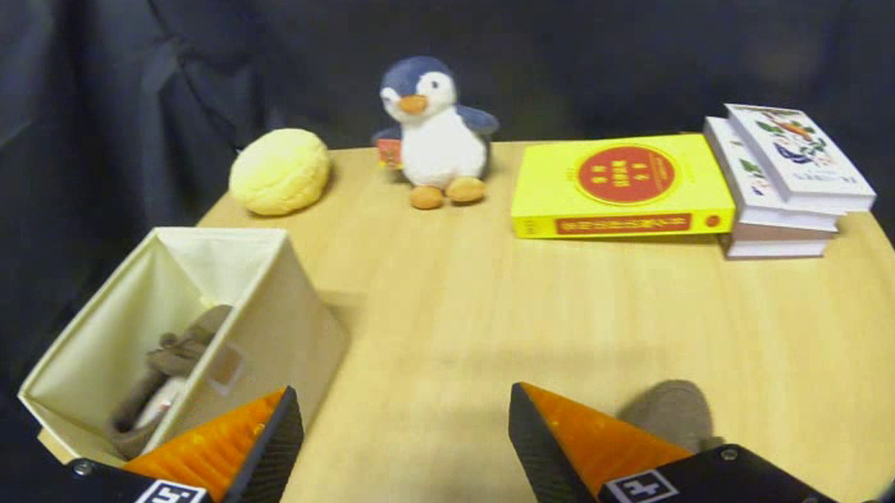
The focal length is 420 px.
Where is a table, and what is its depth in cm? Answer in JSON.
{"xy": [467, 323], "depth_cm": 42.0}
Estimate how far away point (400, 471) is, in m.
0.302
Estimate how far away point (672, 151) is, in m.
0.463
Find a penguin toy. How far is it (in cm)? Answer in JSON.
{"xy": [434, 131], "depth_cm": 54.5}
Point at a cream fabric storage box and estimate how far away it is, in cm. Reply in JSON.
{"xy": [288, 323], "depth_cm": 32.6}
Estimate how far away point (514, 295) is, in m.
0.436
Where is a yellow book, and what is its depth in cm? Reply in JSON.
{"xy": [621, 188], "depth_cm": 44.8}
